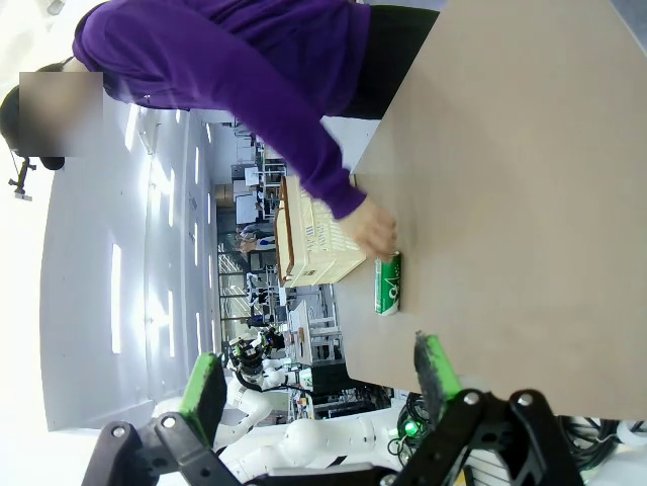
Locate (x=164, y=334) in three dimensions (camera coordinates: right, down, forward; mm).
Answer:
(-2135, 1140, 4554)

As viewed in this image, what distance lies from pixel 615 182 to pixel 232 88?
585 mm

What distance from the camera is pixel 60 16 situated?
6.965 ft

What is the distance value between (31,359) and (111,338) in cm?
126.4

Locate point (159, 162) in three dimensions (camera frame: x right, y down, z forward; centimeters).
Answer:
(-231.5, -126.4, 475.0)

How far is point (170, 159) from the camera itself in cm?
508.4

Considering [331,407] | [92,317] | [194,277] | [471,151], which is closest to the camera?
[471,151]

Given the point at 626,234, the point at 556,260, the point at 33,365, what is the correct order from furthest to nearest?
1. the point at 33,365
2. the point at 556,260
3. the point at 626,234

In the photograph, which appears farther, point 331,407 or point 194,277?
point 194,277

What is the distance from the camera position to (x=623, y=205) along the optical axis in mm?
242

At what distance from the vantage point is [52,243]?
203.5 centimetres

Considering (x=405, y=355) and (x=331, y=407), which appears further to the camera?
(x=331, y=407)

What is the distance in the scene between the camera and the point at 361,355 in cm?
106.3

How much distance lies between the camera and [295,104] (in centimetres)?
59.9

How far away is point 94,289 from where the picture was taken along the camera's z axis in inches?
106.61

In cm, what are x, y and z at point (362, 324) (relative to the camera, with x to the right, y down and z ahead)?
(12.1, 21.5, 104.3)

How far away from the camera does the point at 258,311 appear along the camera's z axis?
5491 millimetres

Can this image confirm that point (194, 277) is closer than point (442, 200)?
No

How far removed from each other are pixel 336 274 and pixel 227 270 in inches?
181.64

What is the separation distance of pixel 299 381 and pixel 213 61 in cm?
292.5

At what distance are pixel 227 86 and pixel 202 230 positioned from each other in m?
5.159

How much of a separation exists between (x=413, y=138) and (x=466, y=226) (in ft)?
0.739

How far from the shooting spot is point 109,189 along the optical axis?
10.373 ft
